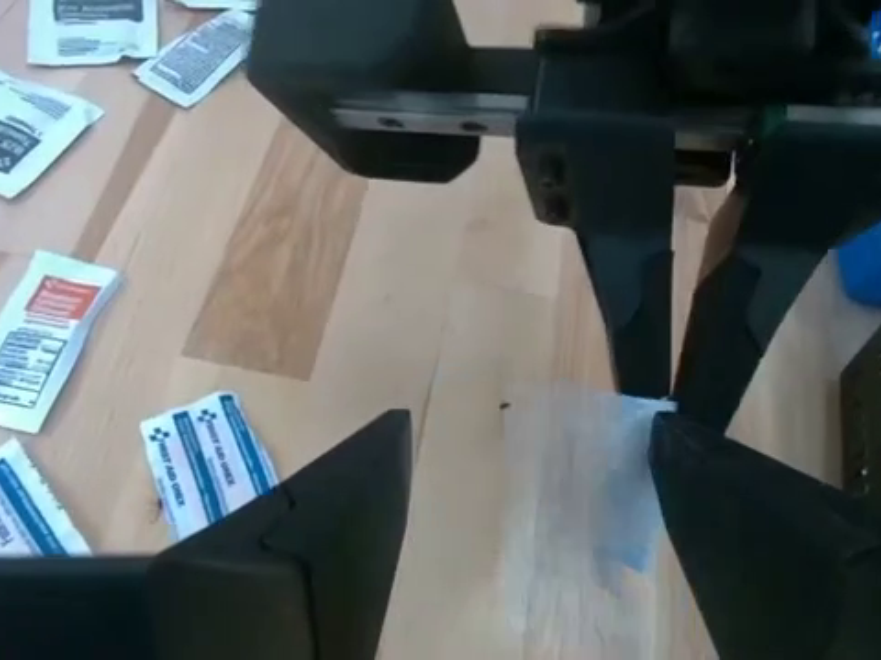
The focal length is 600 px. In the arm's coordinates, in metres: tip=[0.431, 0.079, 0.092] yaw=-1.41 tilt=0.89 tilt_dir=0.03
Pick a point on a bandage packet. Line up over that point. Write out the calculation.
Bandage packet: pixel (4, 393)
Where the gripper would land: (459, 539)
Offset right in the image ≈ -0.151 m
Offset up in the image ≈ 0.041 m
Image right, in the arm's axes = (cos(yaw), sin(yaw)) = (cos(-1.41), sin(-1.41)) = (0.160, -0.987)
Image up, in the arm's axes = (-sin(yaw), cos(yaw)) = (0.987, 0.160)
Move = offset right * image right + offset up * image up = -0.151 * (0.160, -0.987) + 0.041 * (0.987, 0.160) = (0.016, 0.156) m
Goal = tip + move = (0.431, 0.079) + (0.016, 0.156) = (0.447, 0.235) m
Length of the move = sqrt(0.016^2 + 0.156^2) = 0.157 m
Lined up before moving (within 0.02 m)? 0.157 >= 0.02, so no
